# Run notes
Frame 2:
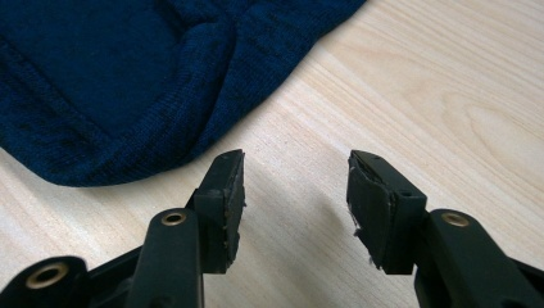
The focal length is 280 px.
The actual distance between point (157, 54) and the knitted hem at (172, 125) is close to 5.5 centimetres.
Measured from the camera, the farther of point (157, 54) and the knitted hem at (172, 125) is point (157, 54).
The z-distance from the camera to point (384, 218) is 7.2 centimetres.
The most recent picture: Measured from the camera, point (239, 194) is 8.5 centimetres away.
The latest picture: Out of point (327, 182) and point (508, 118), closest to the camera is point (327, 182).
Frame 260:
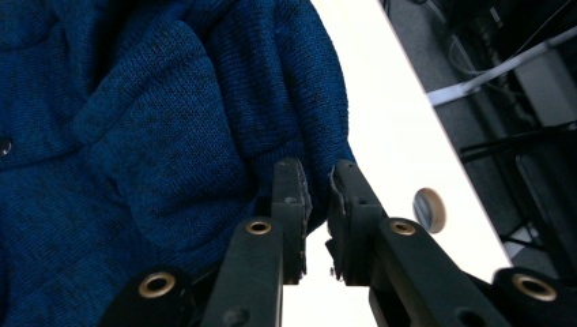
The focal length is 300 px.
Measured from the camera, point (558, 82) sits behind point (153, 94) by 107.0 centimetres.
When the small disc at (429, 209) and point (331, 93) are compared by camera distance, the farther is the small disc at (429, 209).
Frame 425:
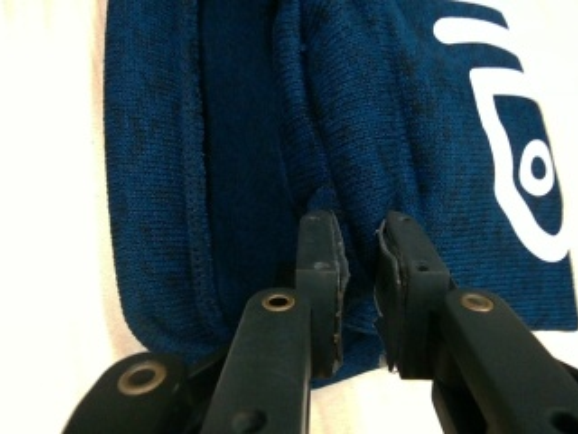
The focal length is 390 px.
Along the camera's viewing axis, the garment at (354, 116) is 12.1 centimetres out.
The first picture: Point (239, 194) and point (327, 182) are 5.4 centimetres apart.
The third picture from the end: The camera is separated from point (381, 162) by 8.8 centimetres.
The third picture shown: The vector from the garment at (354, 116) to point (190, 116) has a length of 5.4 centimetres.
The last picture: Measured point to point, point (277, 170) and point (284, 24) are 5.4 centimetres apart.
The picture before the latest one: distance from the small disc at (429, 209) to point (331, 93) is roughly 26.3 centimetres
